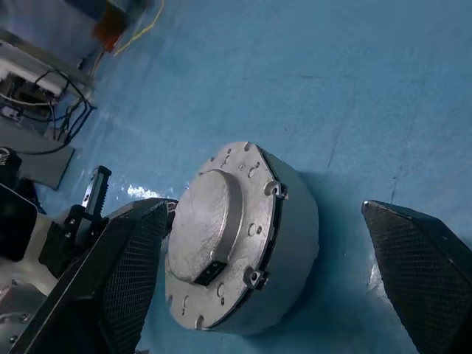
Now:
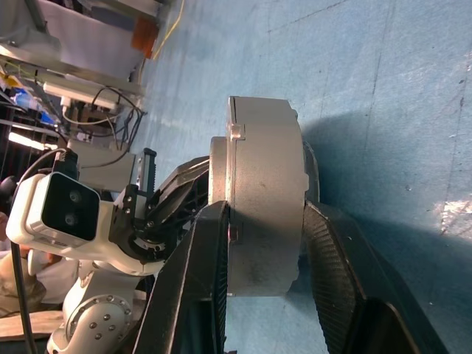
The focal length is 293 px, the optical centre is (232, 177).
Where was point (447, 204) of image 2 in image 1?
[372, 274]
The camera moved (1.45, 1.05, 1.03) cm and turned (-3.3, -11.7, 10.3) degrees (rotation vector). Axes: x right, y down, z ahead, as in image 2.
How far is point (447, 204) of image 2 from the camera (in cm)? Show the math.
Same point in image 1: (372, 274)
Lens distortion: small
Without the rotation = (372, 274) rotated by (3.3, 11.7, -10.3) degrees = (468, 232)
Parallax in y = 232 − 204 = 28 px
Pixels from centre = 232 − 177 = 55 px
Depth = (focal length × move down − pixels from centre × move ahead) / parallax = (293 × 1.05 − 55 × 1.03) / 28 = (307.65 − 56.65) / 28 = 251 / 28 = 9.0 cm
